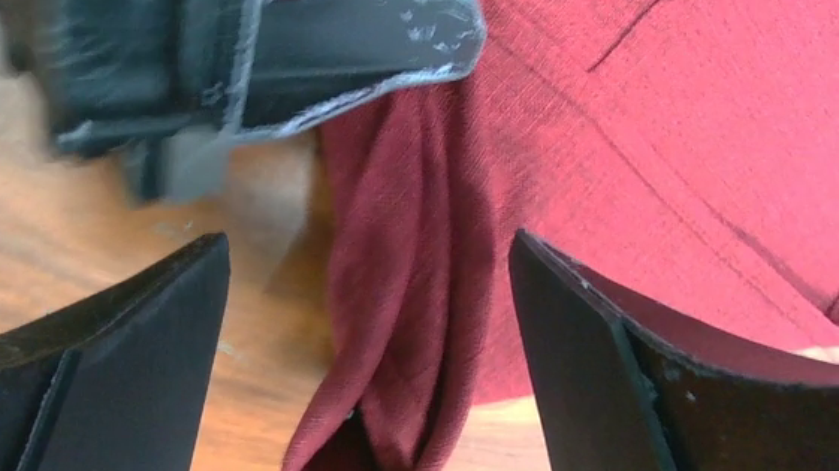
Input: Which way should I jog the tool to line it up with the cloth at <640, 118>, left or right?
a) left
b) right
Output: b) right
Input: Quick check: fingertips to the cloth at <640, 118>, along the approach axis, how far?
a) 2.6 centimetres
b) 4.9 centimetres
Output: b) 4.9 centimetres
